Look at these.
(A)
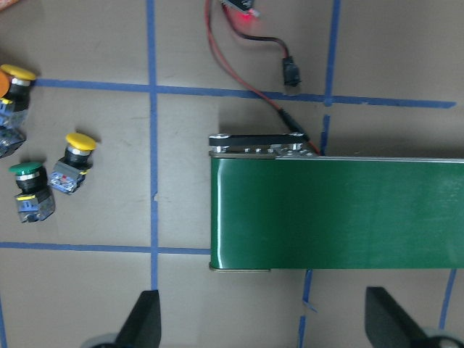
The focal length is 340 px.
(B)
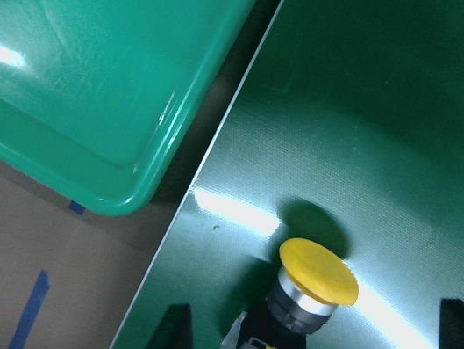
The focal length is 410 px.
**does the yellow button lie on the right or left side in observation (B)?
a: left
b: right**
b: right

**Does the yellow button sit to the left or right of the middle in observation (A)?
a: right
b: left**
b: left

